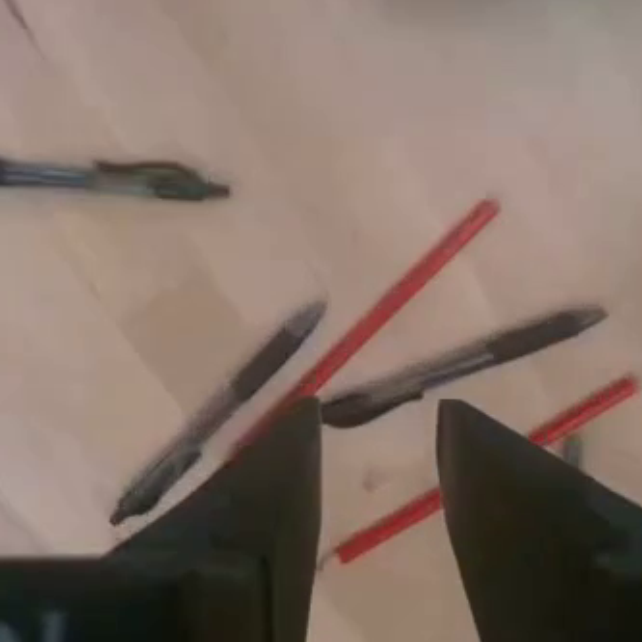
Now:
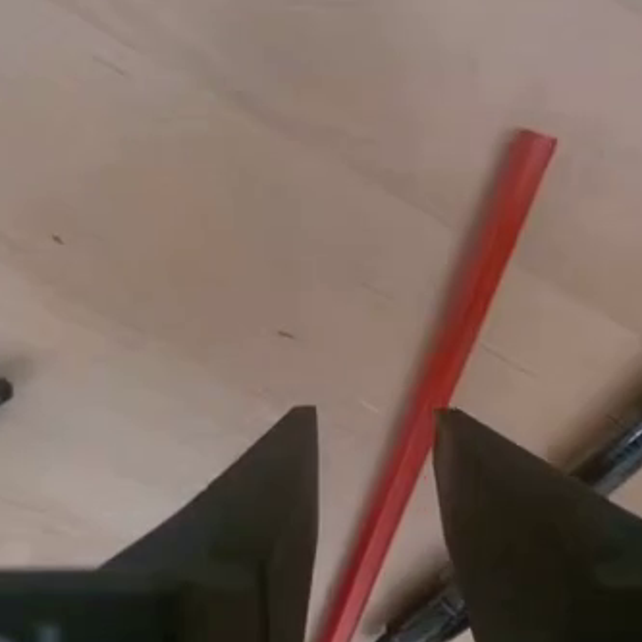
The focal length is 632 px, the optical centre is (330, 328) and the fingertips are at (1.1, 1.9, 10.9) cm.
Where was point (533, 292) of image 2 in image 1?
[463, 269]
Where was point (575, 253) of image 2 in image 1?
[487, 261]
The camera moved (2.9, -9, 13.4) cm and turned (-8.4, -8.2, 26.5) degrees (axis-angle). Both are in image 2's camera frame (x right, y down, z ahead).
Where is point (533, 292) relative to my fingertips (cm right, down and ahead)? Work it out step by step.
Same point in image 1: (463, 269)
Lens distortion: small
With the camera's turn undone = (463, 269) rotated by (8.4, 8.2, -26.5) degrees = (498, 93)
Disparity in y = 93 - 292 = -199 px
Pixels from centre = 93 - 328 = -235 px
Depth = (focal length * move down - pixels from centre * move ahead) / disparity = (632 * (-9) - (-235) * 13.4) / (-199) = (-5688 - (-3149)) / (-199) = -2539 / (-199) = 12.8 cm
Right of the camera = (x - centre x) * depth / focal length = (533 - 330) * 12.8 / 632 = 4.1 cm
Down from the camera = (y - centre y) * depth / focal length = (292 - 328) * 12.8 / 632 = -0.7 cm
Offset = (right, down, depth) - fingertips = (4.1, -0.7, 12.8) - (1.1, 1.9, 10.9) = (3.0, -2.6, 1.9) cm
Between the fingers? no
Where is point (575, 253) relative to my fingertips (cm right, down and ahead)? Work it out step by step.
Same point in image 1: (487, 261)
Lens distortion: small
With the camera's turn undone = (487, 261) rotated by (8.4, 8.2, -26.5) degrees = (518, 73)
Disparity in y = 73 - 253 = -180 px
Pixels from centre = 73 - 328 = -255 px
Depth = (focal length * move down - pixels from centre * move ahead) / disparity = (632 * (-9) - (-255) * 13.4) / (-180) = (-5688 - (-3417)) / (-180) = -2271 / (-180) = 12.6 cm
Right of the camera = (x - centre x) * depth / focal length = (575 - 330) * 12.6 / 632 = 4.9 cm
Down from the camera = (y - centre y) * depth / focal length = (253 - 328) * 12.6 / 632 = -1.5 cm
Offset = (right, down, depth) - fingertips = (4.9, -1.5, 12.6) - (1.1, 1.9, 10.9) = (3.8, -3.4, 1.7) cm
Between the fingers? no
